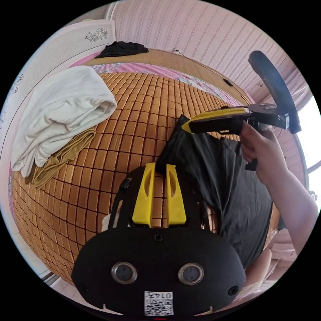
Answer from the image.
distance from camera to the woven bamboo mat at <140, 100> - 26.0 centimeters
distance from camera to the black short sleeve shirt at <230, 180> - 23.6 centimeters
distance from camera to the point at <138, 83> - 29.3 centimeters
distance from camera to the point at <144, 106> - 25.5 centimeters
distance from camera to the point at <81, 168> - 16.6 centimeters
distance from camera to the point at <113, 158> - 18.9 centimeters
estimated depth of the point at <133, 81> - 29.5 centimeters
